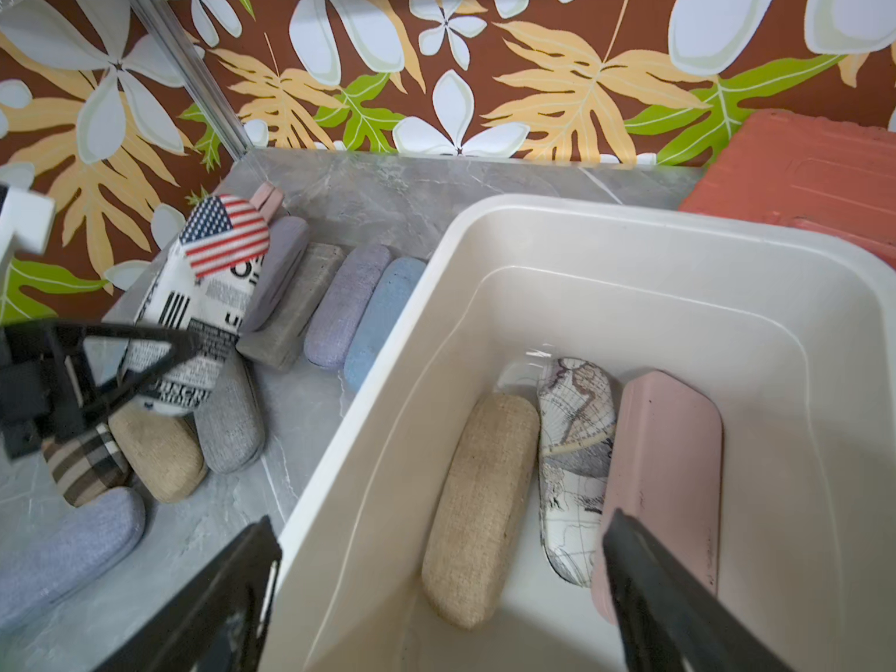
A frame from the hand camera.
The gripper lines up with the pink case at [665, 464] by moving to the right.
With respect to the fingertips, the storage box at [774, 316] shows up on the right side of the frame.
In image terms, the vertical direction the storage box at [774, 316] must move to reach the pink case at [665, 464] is down.
